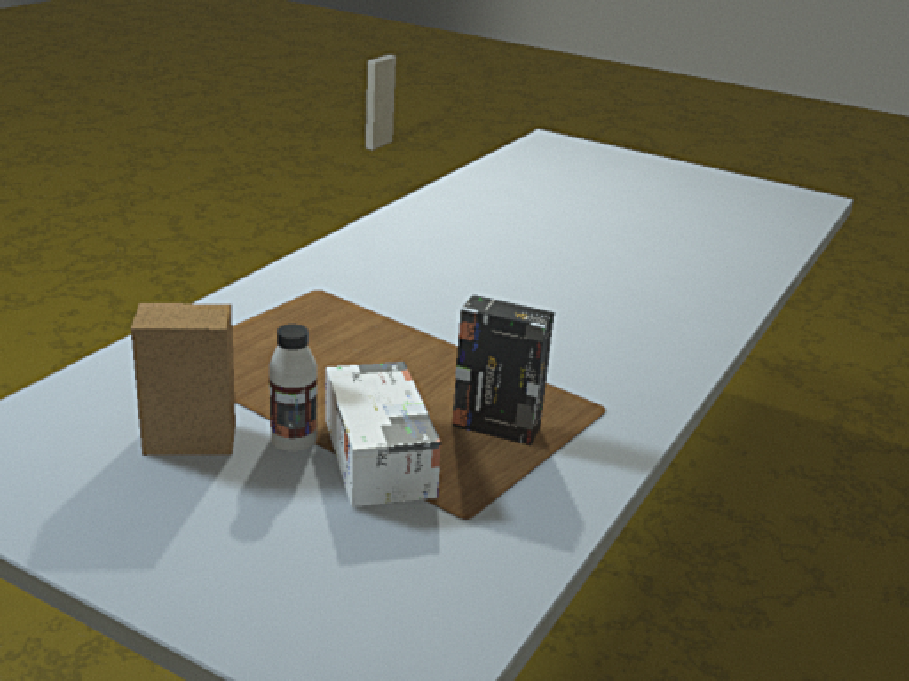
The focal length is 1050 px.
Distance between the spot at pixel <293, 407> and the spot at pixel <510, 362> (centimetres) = 21.7
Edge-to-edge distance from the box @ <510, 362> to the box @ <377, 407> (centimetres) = 4.6
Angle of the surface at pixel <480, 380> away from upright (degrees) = 0
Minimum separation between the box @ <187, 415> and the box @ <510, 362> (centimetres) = 22.2
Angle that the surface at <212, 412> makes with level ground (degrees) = 90
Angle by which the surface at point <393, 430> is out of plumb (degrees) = 90
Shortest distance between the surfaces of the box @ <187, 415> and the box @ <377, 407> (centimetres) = 9.1
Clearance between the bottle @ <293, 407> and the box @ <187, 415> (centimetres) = 3.6
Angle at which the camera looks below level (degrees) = 28
